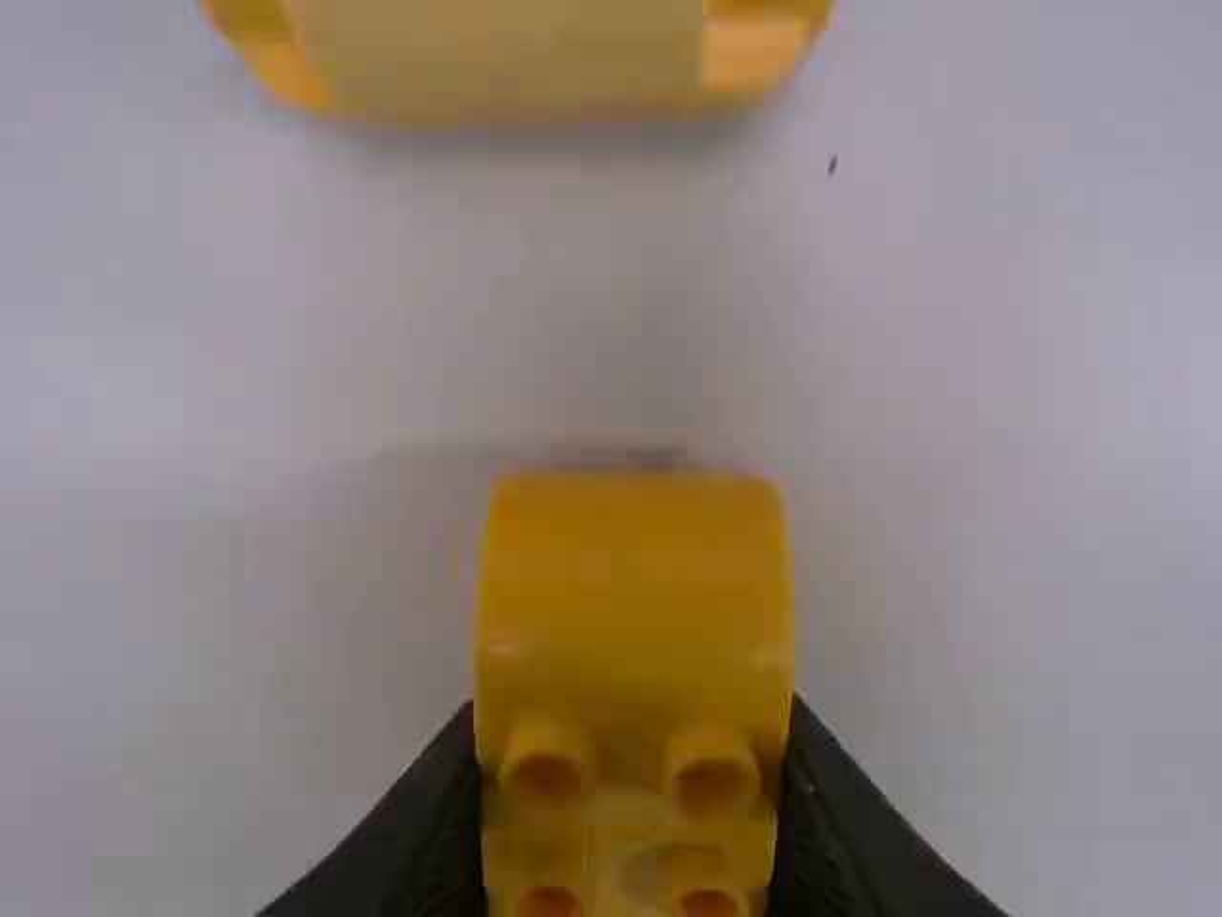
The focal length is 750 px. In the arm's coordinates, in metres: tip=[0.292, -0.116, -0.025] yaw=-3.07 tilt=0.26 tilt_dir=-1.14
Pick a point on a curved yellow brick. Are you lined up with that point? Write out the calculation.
Curved yellow brick: pixel (634, 574)
Going straight down, the gripper lands at: (631, 736)
Error right in the image ≈ 0.001 m
Error up in the image ≈ 0.027 m
Image right, in the arm's axes = (cos(yaw), sin(yaw)) = (cos(-3.07), sin(-3.07)) = (-0.997, -0.072)
Image up, in the arm's axes = (-sin(yaw), cos(yaw)) = (0.072, -0.997)
Move = error right × image right + error up × image up = 0.001 × (-0.997, -0.072) + 0.027 × (0.072, -0.997) = (0.001, -0.027) m
Goal = tip + move = (0.292, -0.116) + (0.001, -0.027) = (0.293, -0.143) m
Distance to move = √(0.001² + (-0.027)²) = 0.027 m
Lined up (within 0.02 m)? 0.027 ≥ 0.02, so no
